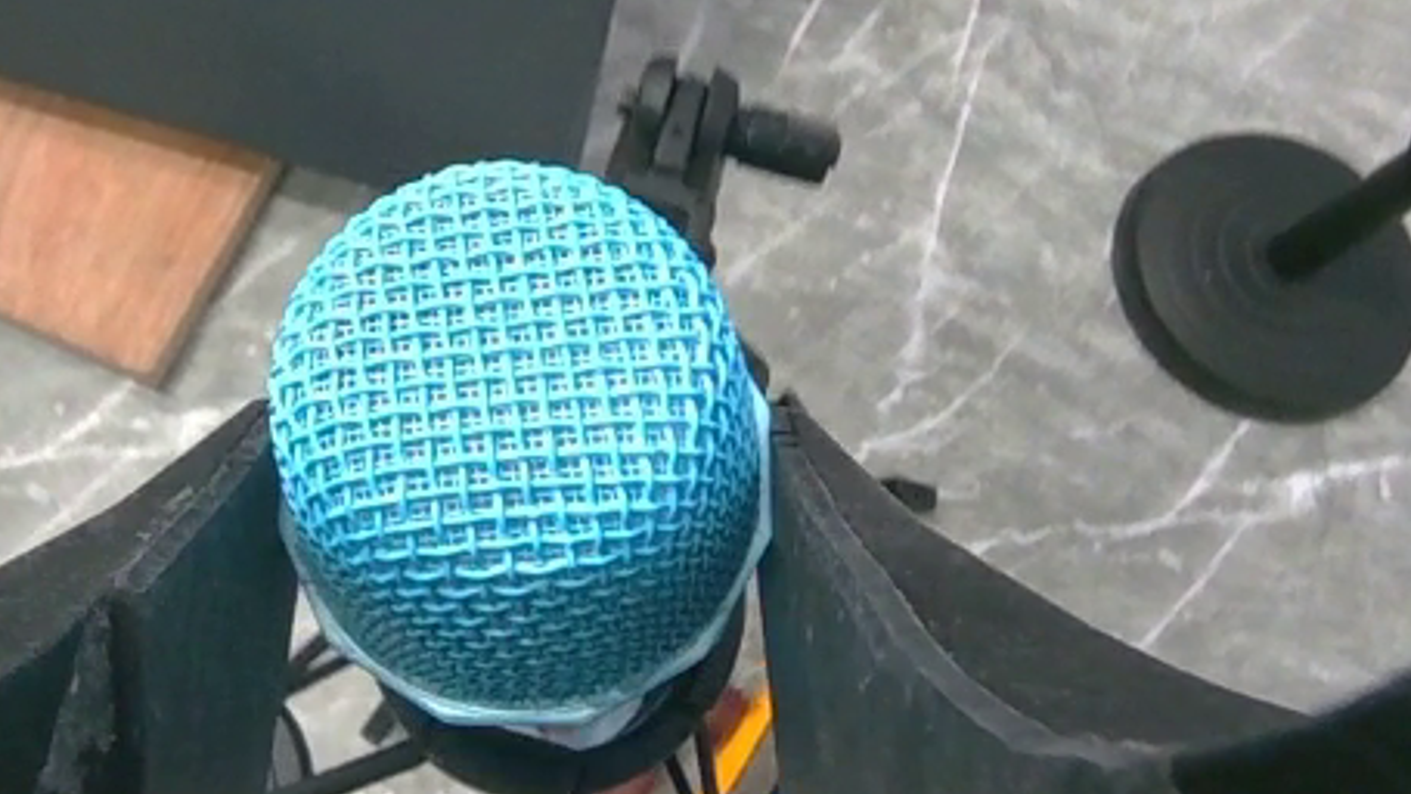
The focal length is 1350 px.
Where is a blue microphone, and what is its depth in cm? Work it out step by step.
Position in the image: (513, 392)
Edge pixels: (520, 162), (520, 730)
Span in the image = 730 - 162 = 568 px
Physical span ≈ 5.2 cm
Distance = focal length × physical span / span in the image = 1350 × 5.2 / 568 = 12.4 cm
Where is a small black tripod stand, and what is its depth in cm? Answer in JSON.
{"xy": [1263, 246], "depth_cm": 47.8}
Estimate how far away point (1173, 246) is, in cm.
48.1
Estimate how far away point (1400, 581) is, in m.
0.455
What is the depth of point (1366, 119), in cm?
51.9
